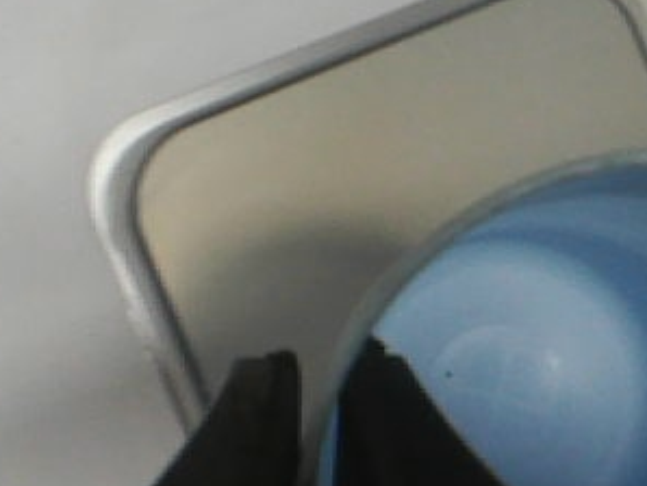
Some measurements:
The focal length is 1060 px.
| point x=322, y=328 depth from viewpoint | 24.1 cm |
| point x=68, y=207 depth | 26.7 cm |
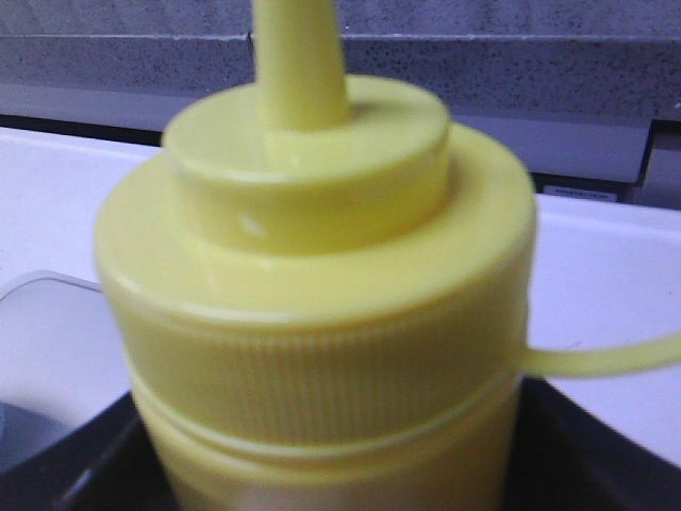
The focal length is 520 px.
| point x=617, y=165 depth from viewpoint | 29.3 cm |
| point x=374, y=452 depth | 6.5 cm |
